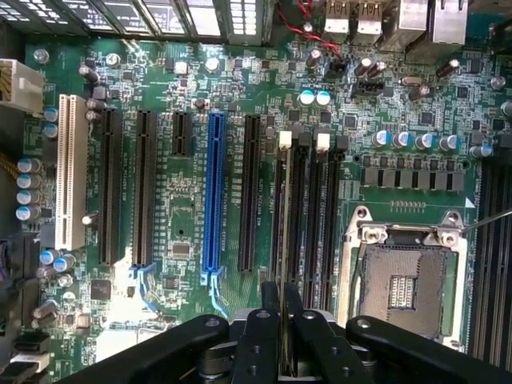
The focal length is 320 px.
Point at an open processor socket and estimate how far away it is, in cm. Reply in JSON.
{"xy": [405, 280], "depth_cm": 18.9}
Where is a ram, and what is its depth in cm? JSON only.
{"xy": [279, 241], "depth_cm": 18.8}
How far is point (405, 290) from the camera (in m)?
0.189
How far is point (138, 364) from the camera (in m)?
0.077
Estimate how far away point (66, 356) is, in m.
0.189
